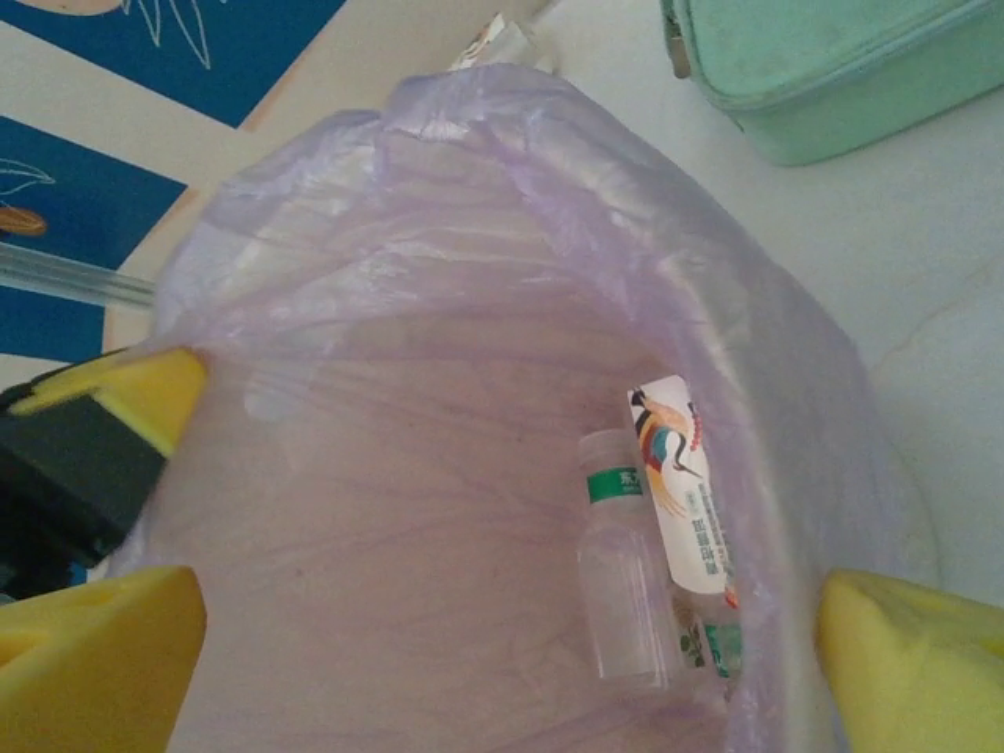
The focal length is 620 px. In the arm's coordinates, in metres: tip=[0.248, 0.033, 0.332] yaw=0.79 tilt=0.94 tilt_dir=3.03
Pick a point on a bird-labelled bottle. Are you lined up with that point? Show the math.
Bird-labelled bottle: at (686, 487)
Going straight down, the gripper lands at: (891, 538)
Offset right in the image ≈ -0.083 m
Offset up in the image ≈ 0.027 m
Image right, in the arm's axes = (cos(yaw), sin(yaw)) = (cos(0.79), sin(0.79)) = (0.704, 0.710)
Image up, in the arm's axes = (-sin(yaw), cos(yaw)) = (-0.710, 0.704)
Move = offset right × image right + offset up × image up = -0.083 × (0.704, 0.710) + 0.027 × (-0.710, 0.704) = (-0.078, -0.040) m
Goal = tip + move = (0.248, 0.033) + (-0.078, -0.040) = (0.170, -0.007) m
Distance to move = √((-0.078)² + (-0.040)²) = 0.088 m
Lined up (within 0.02 m)? 0.088 ≥ 0.02, so no
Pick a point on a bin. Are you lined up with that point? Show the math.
Bin: at (392, 471)
Going straight down, the gripper lands at: (891, 538)
Offset right in the image ≈ -0.199 m
Offset up in the image ≈ 0.033 m
Image right, in the arm's axes = (cos(yaw), sin(yaw)) = (cos(0.79), sin(0.79)) = (0.704, 0.710)
Image up, in the arm's axes = (-sin(yaw), cos(yaw)) = (-0.710, 0.704)
Move = offset right × image right + offset up × image up = -0.199 × (0.704, 0.710) + 0.033 × (-0.710, 0.704) = (-0.164, -0.118) m
Goal = tip + move = (0.248, 0.033) + (-0.164, -0.118) = (0.084, -0.085) m
Distance to move = √((-0.164)² + (-0.118)²) = 0.202 m
Lined up (within 0.02 m)? 0.202 ≥ 0.02, so no
